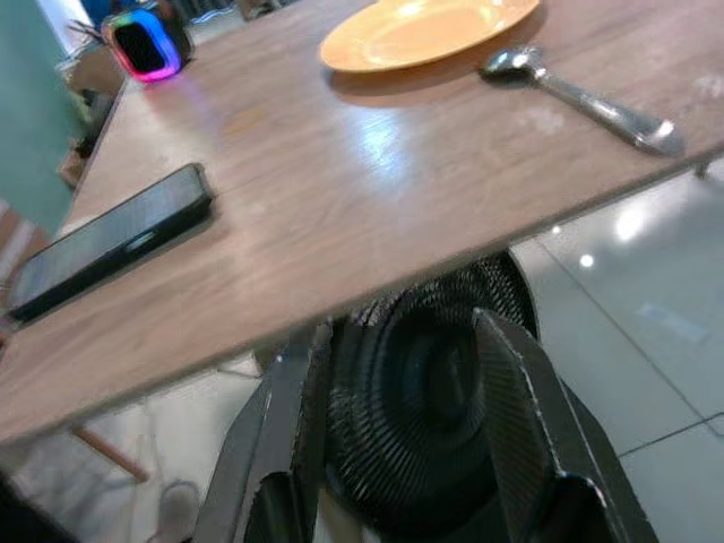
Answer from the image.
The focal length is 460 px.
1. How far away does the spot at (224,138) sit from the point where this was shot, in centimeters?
40.5
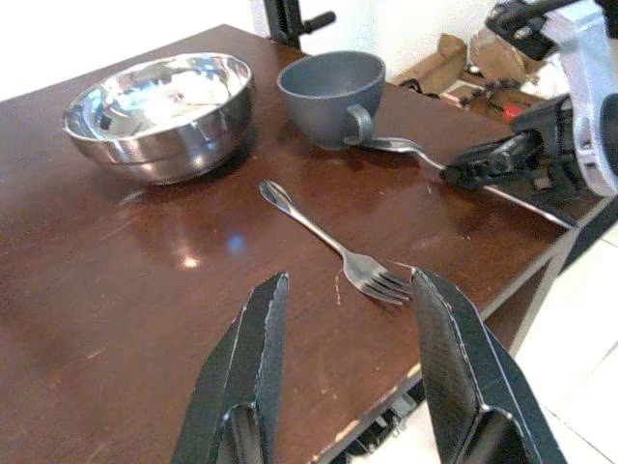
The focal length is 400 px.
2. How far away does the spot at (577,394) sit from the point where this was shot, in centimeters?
82.3
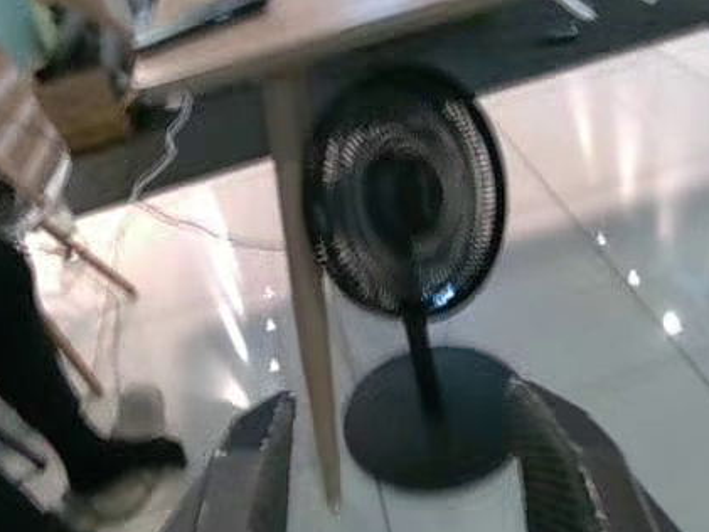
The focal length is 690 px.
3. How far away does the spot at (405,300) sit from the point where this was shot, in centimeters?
85.6
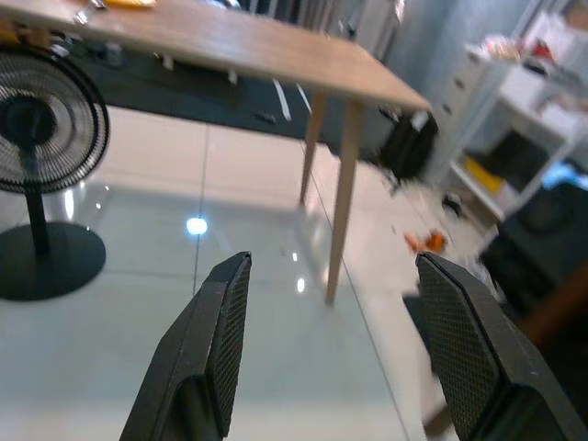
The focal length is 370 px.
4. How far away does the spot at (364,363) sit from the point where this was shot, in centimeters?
105.9
